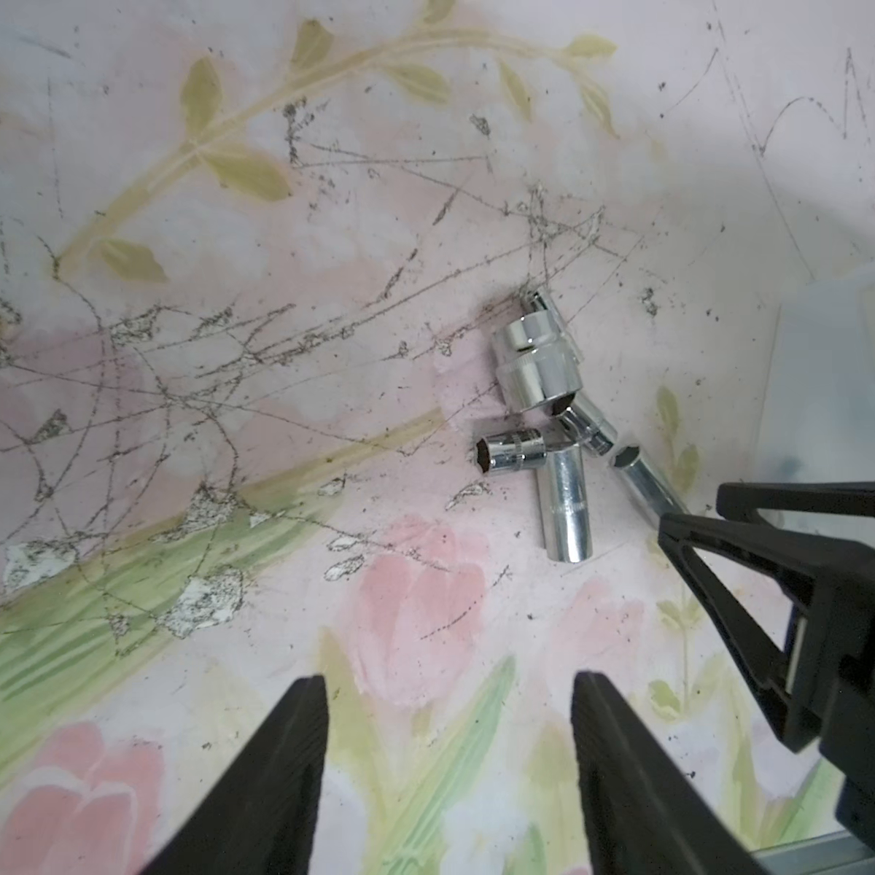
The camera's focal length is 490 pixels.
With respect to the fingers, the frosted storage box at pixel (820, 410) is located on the right.
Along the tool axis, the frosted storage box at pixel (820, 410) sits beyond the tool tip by 19.4 centimetres.
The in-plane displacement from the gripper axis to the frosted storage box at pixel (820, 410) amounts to 21.5 centimetres to the right and 3.2 centimetres down.
